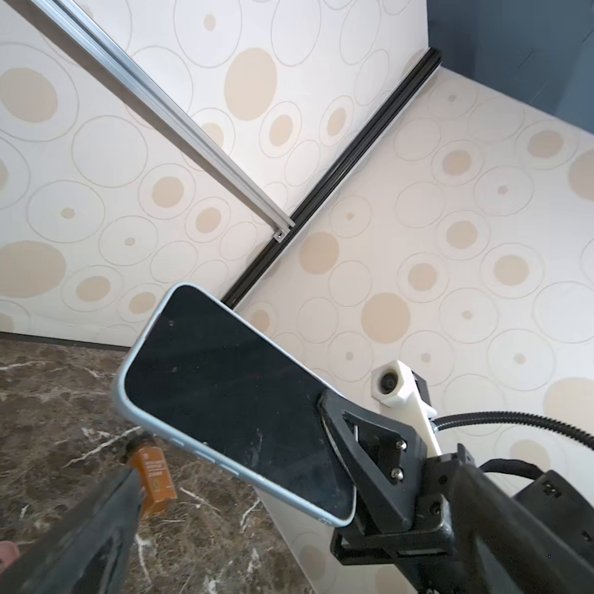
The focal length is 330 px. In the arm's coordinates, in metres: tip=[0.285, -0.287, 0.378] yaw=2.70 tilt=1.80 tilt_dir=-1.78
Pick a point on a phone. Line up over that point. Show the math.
Phone: at (208, 384)
Where the gripper would land: below the image
Error right in the image ≈ -0.029 m
Error up in the image ≈ 0.074 m
Image right, in the arm's axes = (cos(yaw), sin(yaw)) = (cos(2.70), sin(2.70)) = (-0.904, 0.427)
Image up, in the arm's axes = (-sin(yaw), cos(yaw)) = (-0.427, -0.904)
Move = error right × image right + error up × image up = -0.029 × (-0.904, 0.427) + 0.074 × (-0.427, -0.904) = (-0.005, -0.079) m
New position = tip + move = (0.285, -0.287) + (-0.005, -0.079) = (0.280, -0.366) m
Length of the move = √((-0.005)² + (-0.079)²) = 0.079 m
Lined up to begin with (within 0.02 m)? 0.079 ≥ 0.02, so no
